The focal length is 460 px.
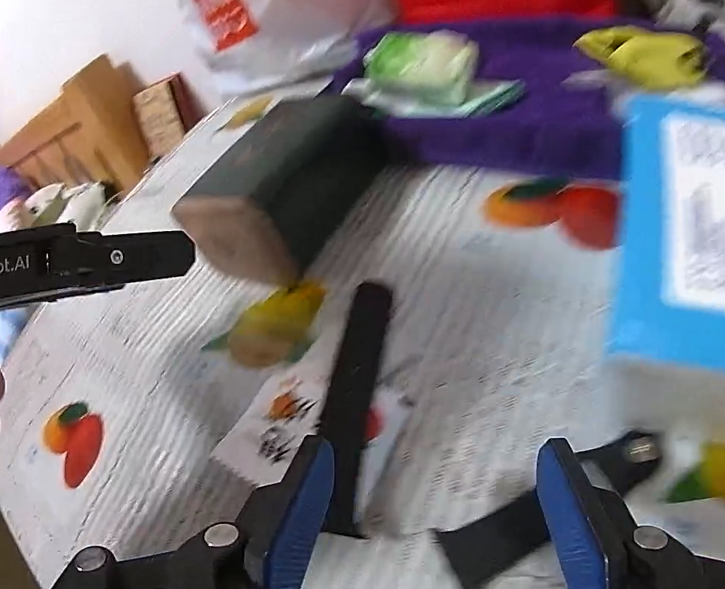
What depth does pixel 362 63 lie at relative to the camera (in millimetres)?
403

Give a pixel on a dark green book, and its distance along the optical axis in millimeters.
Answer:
[281,186], 243 millimeters

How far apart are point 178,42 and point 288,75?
440 millimetres

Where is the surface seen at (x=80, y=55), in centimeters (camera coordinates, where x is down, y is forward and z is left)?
(-58.5, 86.2, 70.9)

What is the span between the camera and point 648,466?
0.445 ft

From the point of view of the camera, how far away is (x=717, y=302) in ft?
0.358

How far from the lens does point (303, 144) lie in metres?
0.256

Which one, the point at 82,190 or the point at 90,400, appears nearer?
the point at 90,400

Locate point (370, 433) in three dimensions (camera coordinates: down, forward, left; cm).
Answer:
(5.9, 19.0, -0.3)

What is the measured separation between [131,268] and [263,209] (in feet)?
0.299

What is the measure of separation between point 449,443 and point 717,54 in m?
0.349

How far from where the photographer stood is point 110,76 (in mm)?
821

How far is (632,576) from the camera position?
5.7cm

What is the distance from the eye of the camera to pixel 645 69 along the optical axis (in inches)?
8.40

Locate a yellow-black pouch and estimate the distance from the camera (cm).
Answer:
[637, 51], 21.2 cm

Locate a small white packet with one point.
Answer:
(303, 425)

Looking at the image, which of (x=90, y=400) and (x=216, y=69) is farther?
(x=216, y=69)

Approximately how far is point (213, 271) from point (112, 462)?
0.479ft

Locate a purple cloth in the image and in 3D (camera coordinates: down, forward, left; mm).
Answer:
(544, 118), at (-104, 237, -101)

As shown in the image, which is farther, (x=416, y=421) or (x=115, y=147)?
(x=115, y=147)

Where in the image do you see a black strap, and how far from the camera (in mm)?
[352,396], 204 mm

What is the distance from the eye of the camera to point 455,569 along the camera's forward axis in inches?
5.54

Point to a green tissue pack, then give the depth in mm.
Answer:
(425, 62), 316 mm
